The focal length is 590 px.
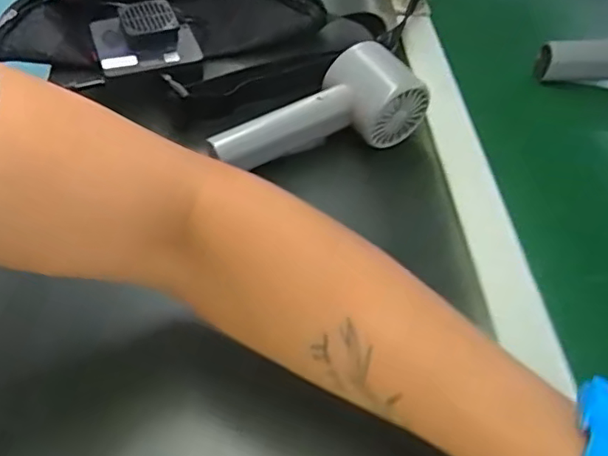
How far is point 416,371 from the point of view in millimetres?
228

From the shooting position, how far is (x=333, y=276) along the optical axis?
0.236 meters

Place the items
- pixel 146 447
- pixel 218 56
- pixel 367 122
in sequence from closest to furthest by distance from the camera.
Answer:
1. pixel 146 447
2. pixel 367 122
3. pixel 218 56

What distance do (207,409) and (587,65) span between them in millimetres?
421

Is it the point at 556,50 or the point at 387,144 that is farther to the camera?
the point at 556,50

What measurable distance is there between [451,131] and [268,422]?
26.3 centimetres

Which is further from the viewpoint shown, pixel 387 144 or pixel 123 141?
pixel 387 144

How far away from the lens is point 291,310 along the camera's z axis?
0.236 m

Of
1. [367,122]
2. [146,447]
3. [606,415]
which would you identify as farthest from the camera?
[367,122]

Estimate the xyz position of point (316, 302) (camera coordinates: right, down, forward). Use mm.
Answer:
(5, 29, 234)

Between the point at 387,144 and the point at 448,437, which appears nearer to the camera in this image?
the point at 448,437

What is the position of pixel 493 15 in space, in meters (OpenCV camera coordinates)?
(0.340, -0.385, 1.108)

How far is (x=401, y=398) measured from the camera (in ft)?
0.768

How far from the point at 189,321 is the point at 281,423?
0.075 m

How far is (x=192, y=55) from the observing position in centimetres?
44.4

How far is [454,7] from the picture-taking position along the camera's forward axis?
45.07 inches

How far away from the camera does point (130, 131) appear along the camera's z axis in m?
0.237

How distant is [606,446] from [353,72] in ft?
0.913

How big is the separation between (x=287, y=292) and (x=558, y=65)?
39.8 centimetres

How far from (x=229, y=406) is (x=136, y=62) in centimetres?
26.6

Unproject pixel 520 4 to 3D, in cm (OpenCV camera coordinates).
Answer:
(36.5, -38.1, 104.4)

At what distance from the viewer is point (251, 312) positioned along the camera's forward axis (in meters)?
0.244

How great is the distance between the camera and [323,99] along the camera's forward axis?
0.410 metres
